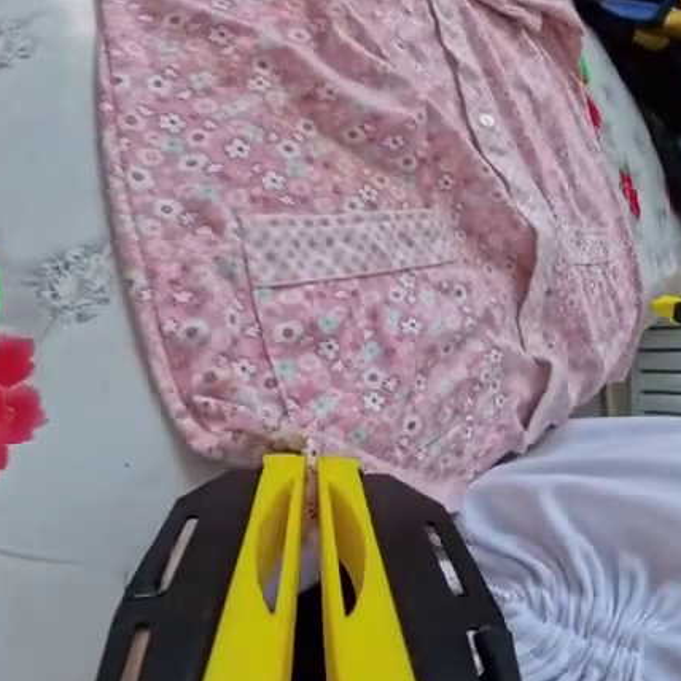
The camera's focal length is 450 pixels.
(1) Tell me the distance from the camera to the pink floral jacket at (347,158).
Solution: 34.4 centimetres
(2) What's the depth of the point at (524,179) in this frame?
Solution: 42.7 centimetres
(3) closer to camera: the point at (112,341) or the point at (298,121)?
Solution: The point at (112,341)
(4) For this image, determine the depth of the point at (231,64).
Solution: 28.7 centimetres
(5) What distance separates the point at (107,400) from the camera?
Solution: 22.3 centimetres
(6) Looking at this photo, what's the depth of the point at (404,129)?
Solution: 34.8 centimetres
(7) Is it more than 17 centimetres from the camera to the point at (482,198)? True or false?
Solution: True
